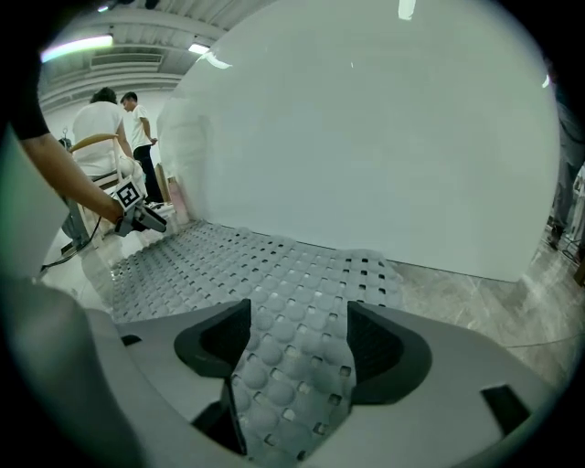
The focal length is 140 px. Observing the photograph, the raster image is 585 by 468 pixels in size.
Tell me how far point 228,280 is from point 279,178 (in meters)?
0.211

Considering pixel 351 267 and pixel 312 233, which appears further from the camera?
pixel 312 233

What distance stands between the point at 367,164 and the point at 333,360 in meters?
0.250

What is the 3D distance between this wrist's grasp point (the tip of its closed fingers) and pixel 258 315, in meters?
0.084

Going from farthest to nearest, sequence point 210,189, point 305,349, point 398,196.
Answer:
1. point 210,189
2. point 398,196
3. point 305,349

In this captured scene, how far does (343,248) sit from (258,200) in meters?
0.216

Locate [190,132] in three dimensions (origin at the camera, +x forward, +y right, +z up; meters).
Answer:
(0.315, -0.334, 0.330)

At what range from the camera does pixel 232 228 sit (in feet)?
1.334

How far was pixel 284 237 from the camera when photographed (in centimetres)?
32.4

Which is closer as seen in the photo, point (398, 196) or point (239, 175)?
point (398, 196)

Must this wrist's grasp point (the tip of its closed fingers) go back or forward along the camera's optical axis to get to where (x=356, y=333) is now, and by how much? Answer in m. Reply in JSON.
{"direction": "back", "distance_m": 0.037}

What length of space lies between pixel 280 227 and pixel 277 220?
0.054 feet

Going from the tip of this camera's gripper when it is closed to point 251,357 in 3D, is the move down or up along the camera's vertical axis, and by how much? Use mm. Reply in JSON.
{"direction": "down", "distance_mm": 77}

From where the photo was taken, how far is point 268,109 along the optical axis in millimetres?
198

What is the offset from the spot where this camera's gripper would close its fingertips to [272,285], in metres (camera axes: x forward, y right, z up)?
(0.097, -0.027, -0.025)

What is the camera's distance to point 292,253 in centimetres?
27.1

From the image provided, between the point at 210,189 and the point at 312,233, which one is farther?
the point at 210,189

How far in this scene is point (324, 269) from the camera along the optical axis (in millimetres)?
225

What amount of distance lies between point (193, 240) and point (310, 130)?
413 millimetres

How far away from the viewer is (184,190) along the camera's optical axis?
0.481m

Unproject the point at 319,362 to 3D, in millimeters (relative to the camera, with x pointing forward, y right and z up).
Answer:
(107, 24, -127)

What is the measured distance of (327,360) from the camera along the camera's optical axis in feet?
0.352

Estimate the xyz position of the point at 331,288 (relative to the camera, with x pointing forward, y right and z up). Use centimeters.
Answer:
(18.9, 5.3, -7.7)

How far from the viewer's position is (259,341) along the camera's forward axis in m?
0.130

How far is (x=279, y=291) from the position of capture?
0.636ft

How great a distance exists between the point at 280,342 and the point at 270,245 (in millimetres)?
203

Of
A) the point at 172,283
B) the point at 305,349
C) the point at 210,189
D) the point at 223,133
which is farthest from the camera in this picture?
the point at 210,189
